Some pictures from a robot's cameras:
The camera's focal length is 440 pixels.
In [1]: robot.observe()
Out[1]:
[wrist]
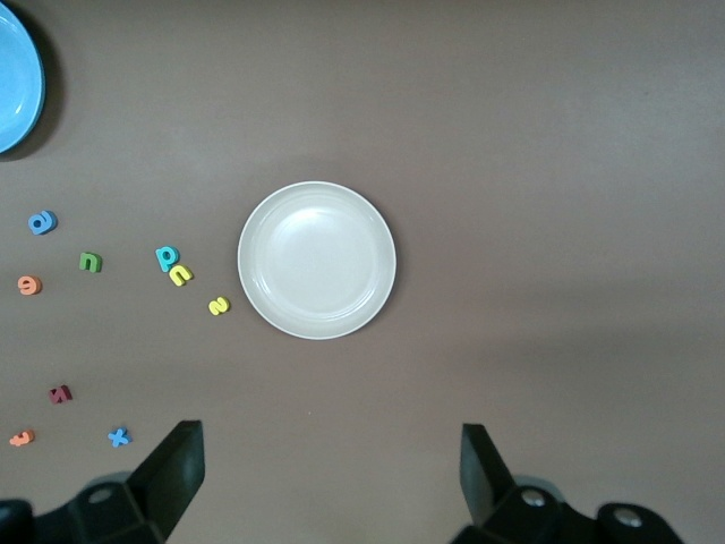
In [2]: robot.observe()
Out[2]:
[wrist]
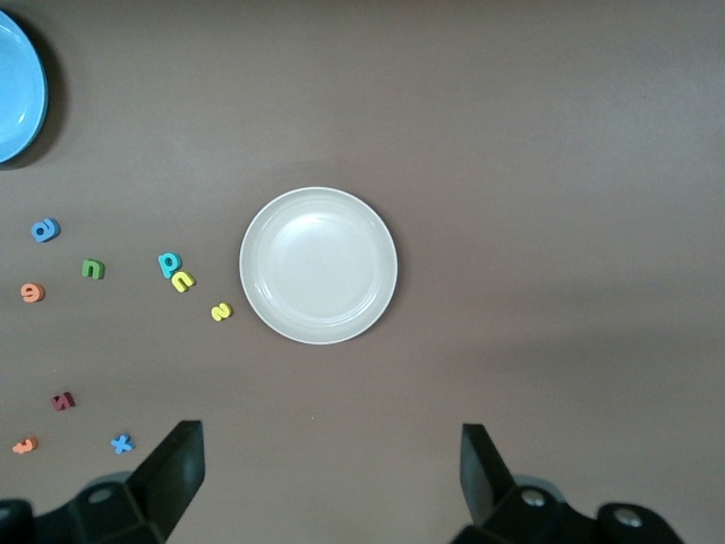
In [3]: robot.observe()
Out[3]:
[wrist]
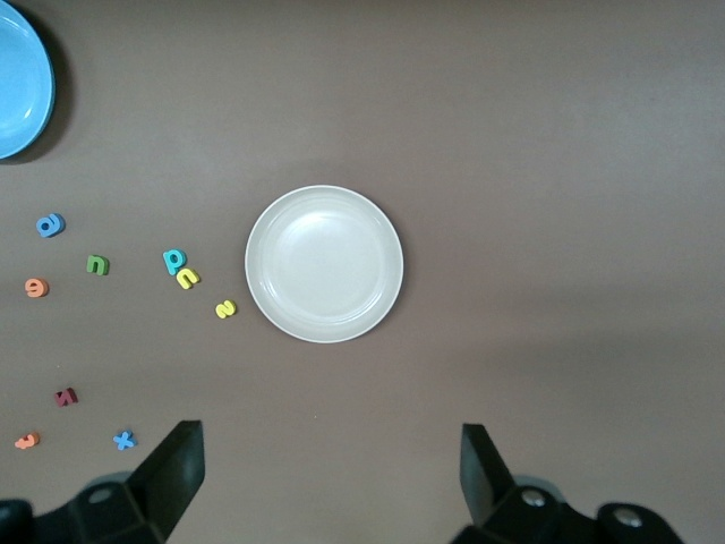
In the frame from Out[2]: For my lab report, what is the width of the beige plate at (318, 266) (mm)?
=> around 199 millimeters
